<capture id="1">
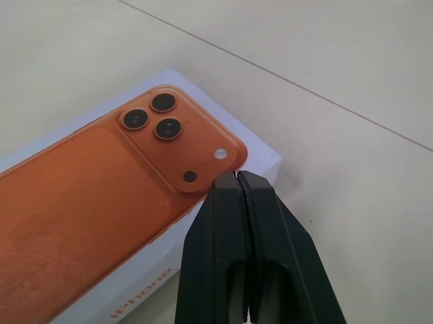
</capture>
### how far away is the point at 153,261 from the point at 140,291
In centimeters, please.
They're about 2 cm apart.

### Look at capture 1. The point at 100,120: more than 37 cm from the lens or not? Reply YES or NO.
NO.

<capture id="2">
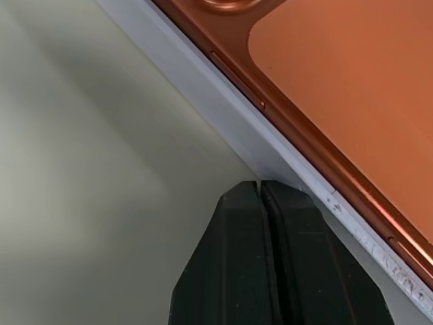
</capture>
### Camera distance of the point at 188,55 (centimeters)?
It's 9 cm away.

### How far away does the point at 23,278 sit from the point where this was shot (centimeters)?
Approximately 10 cm.

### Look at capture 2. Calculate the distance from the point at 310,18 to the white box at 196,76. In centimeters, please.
Just about 3 cm.

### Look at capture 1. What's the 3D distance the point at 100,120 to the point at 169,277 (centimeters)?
Looks like 9 cm.

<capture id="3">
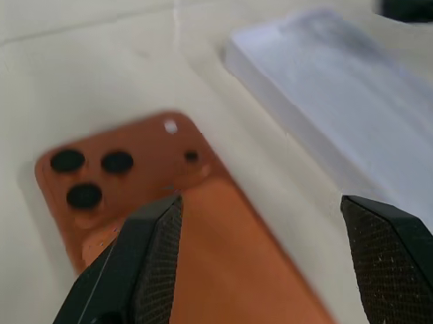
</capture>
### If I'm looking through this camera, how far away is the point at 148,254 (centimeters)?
The camera is 7 cm from the point at 148,254.

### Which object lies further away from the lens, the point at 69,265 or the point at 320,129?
That's the point at 320,129.

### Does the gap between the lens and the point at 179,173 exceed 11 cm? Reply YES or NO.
YES.

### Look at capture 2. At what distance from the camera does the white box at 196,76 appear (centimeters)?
Close to 9 cm.

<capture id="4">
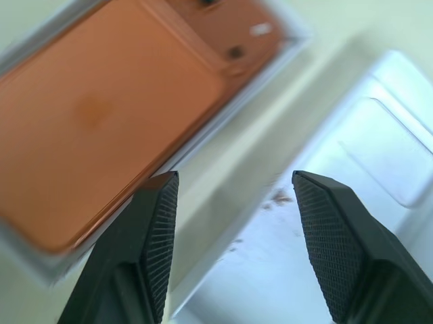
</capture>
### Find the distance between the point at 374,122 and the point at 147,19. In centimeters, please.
Straight line: 15 cm.

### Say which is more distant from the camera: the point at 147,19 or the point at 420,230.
The point at 420,230 is further.

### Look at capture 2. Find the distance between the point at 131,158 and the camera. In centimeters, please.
11 cm, roughly.

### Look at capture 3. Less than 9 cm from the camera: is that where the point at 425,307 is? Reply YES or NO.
YES.

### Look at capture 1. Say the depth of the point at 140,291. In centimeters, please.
Somewhere near 12 cm.

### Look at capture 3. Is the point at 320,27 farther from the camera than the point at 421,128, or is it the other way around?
The point at 320,27 is more distant.

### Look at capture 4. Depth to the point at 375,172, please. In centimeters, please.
The camera is 17 cm from the point at 375,172.

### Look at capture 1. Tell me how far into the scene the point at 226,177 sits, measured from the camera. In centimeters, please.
That's 9 cm.

